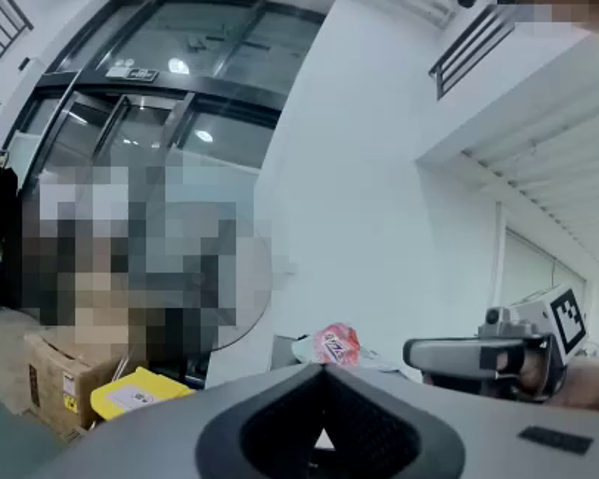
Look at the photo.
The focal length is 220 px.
**Give the 3D distance separating the spot at pixel (452, 268) and the spot at pixel (450, 351). Round it.**
About 6 ft.

**What depth would a depth sensor at the camera report for the spot at pixel (289, 174)? Round it.**
About 5 ft.

**How far away from the viewer does the spot at pixel (452, 268) sit? Round it.**
About 5 ft.

**does the camera sit more than 9 ft from the spot at pixel (297, 184)
(Y/N)**
N.

**How far does the camera sit from the spot at pixel (416, 218)? Round it.**
About 5 ft.

**depth of the spot at pixel (232, 373)
Round it.**
About 4 ft.

**Between the spot at pixel (170, 392) and the spot at pixel (416, 218), how far is it? Round it.**
About 6 ft.

